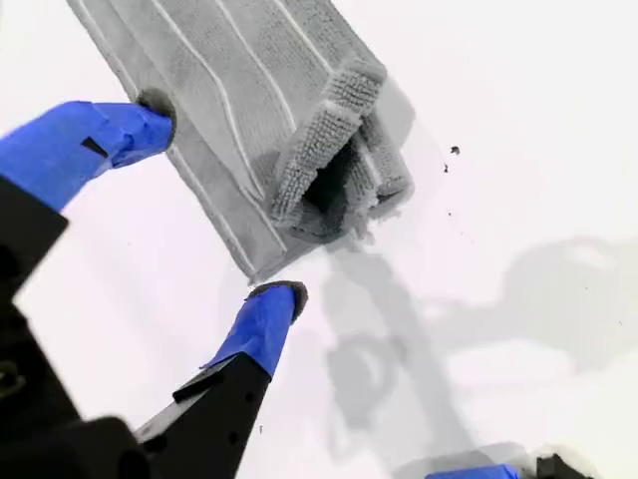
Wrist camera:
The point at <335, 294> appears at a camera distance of 22.3 centimeters.
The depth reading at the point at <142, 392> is 28.4 centimeters.
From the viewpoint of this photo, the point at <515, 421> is 19.8 centimeters away.
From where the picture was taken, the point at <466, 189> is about 19.2 centimeters away.
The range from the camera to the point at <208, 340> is 25.7 centimeters.
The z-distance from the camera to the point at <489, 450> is 20.3 centimeters.
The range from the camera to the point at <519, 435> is 19.8 centimeters.
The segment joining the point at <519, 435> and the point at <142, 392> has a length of 21.7 centimeters.
